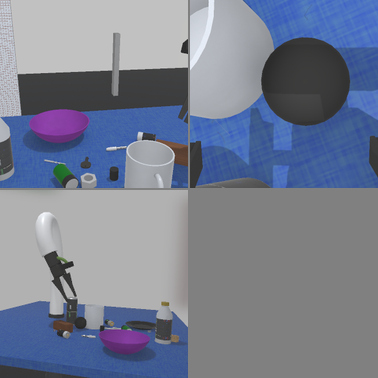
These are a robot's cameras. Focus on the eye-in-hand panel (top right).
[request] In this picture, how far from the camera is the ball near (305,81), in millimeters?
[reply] Roughly 228 millimeters from the viewpoint.
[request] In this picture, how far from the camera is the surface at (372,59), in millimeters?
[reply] Roughly 276 millimeters from the viewpoint.
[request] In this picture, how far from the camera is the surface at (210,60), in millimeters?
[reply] Roughly 205 millimeters from the viewpoint.
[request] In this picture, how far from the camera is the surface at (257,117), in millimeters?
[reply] Roughly 292 millimeters from the viewpoint.
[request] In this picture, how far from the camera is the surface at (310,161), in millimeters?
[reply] Roughly 277 millimeters from the viewpoint.
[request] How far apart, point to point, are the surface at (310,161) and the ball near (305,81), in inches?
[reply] Somewhere around 2.9 inches.
